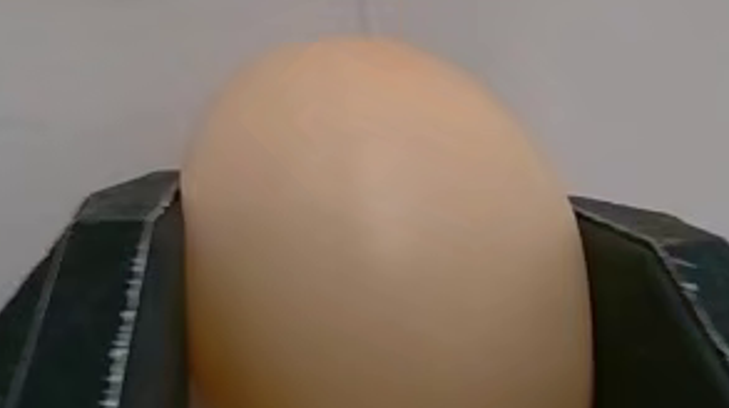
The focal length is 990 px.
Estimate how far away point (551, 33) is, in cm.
12.5
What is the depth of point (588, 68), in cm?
12.5
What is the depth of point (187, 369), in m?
0.089
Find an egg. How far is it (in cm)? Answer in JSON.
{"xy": [394, 366], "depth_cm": 7.8}
